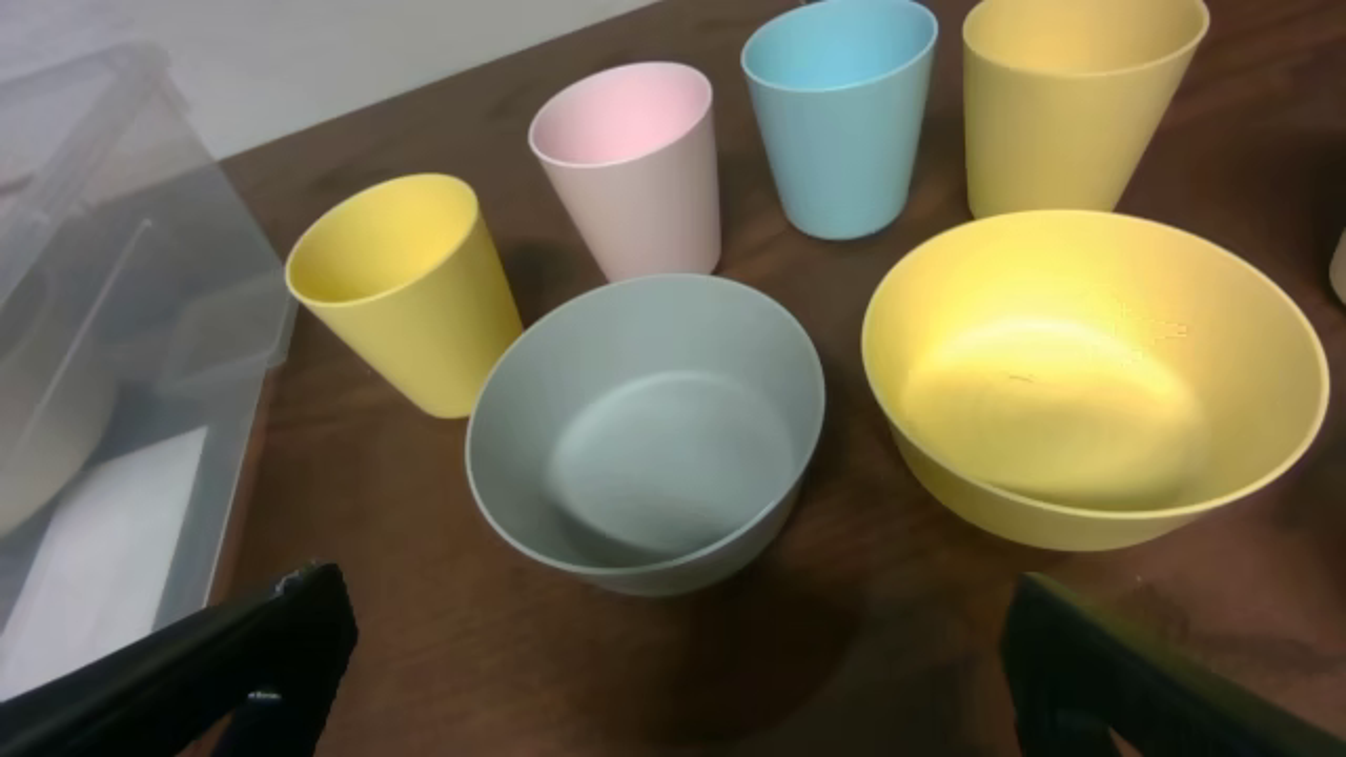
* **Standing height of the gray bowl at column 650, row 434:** 4.4 cm
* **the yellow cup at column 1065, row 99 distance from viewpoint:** 22.9 cm
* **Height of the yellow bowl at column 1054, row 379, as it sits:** 4.5 cm
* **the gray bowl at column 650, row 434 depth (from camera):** 27.0 cm
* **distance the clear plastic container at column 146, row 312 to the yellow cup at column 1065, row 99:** 35.6 cm
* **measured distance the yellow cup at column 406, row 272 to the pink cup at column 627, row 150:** 11.3 cm
